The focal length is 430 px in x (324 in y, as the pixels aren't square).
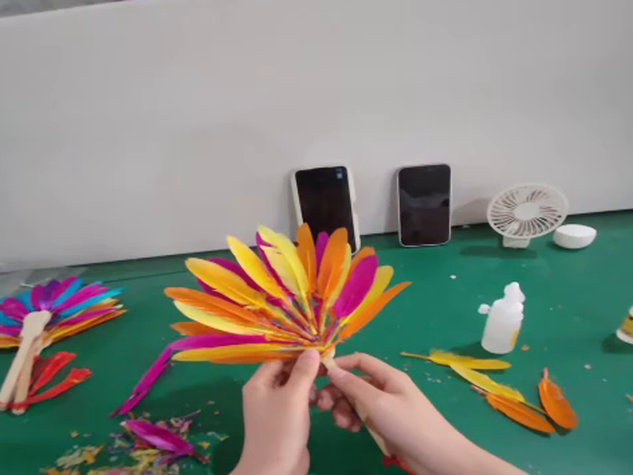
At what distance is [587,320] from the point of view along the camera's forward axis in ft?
1.484

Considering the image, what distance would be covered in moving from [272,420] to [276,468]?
1.50 inches

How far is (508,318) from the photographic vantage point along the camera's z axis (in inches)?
15.45

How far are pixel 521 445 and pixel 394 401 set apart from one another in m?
0.133

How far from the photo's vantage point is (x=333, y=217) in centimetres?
94.2

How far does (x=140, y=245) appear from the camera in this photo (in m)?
0.693

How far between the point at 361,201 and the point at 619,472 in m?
0.486

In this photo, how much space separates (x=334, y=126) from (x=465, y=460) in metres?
0.525

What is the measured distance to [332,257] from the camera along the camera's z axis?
336 millimetres

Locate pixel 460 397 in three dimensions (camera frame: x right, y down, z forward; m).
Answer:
(0.127, 0.185, 0.359)

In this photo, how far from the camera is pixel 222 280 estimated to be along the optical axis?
0.324 m

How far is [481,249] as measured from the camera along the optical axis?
64.2cm

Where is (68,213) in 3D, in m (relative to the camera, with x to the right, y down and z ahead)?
(-0.369, -0.046, 0.649)

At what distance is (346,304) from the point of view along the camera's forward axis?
0.330 meters

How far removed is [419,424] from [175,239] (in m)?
0.541

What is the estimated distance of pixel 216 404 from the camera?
1.232 ft

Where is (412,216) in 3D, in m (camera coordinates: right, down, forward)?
(0.200, -0.054, 0.936)
